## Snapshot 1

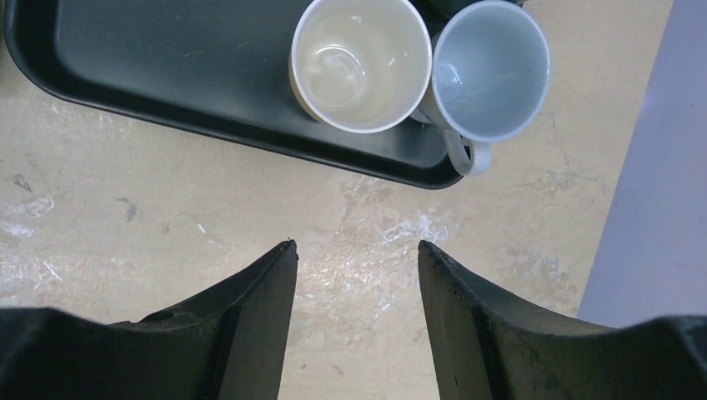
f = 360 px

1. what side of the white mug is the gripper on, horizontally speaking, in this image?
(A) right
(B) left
(B) left
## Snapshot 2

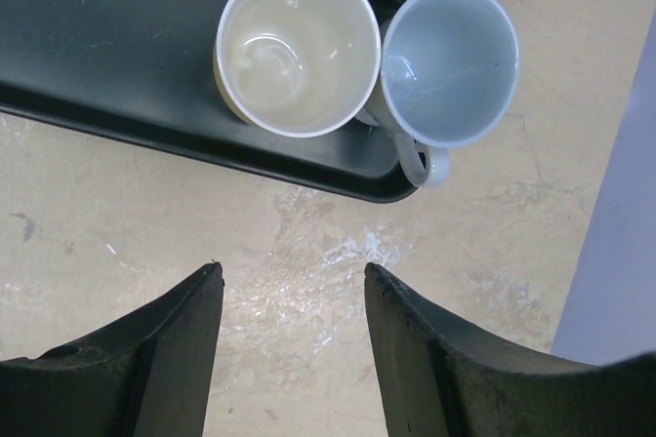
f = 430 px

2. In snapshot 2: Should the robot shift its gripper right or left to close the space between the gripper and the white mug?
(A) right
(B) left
(A) right
